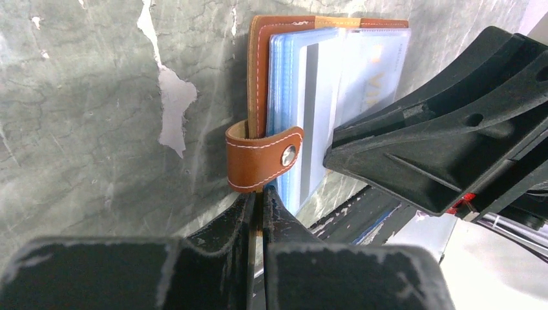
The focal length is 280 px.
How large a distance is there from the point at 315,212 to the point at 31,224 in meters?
0.174

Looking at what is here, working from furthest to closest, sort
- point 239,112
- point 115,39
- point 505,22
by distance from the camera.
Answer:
point 505,22 > point 239,112 > point 115,39

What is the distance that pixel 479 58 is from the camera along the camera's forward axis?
0.158 m

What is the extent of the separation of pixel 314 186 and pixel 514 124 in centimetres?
10.7

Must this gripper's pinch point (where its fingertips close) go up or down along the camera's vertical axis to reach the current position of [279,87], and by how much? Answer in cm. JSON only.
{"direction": "up", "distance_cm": 4.5}

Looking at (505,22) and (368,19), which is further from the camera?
(505,22)

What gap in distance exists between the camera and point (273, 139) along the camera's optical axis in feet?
0.353

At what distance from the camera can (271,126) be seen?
118 millimetres

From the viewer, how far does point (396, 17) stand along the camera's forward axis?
0.201 metres

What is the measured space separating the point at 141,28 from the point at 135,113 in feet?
0.101

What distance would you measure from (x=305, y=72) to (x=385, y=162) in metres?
0.083

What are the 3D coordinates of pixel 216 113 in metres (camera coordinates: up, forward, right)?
(0.020, 0.130, -0.027)

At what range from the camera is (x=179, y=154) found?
0.410ft

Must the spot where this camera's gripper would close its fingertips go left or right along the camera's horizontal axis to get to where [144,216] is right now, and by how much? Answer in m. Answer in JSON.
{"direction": "left", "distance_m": 0.052}

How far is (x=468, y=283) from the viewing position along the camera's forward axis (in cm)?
91.8

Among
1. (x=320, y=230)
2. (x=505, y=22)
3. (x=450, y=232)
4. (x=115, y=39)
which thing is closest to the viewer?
(x=115, y=39)

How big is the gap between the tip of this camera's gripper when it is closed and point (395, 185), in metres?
0.089

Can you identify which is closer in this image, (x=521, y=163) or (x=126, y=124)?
(x=126, y=124)

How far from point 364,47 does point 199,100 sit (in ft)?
0.336

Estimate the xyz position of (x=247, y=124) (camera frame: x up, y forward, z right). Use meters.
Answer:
(0.014, 0.118, -0.011)

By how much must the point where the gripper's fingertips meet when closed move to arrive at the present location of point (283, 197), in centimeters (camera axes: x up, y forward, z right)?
(-0.3, -1.1, 1.1)

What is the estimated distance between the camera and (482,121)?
136 millimetres

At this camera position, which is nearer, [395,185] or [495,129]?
[495,129]

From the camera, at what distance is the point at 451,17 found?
265 mm

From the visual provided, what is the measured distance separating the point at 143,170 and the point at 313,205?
13.7cm

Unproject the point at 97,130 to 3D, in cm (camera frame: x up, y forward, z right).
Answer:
(1.0, 10.0, -6.3)

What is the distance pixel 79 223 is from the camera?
107mm
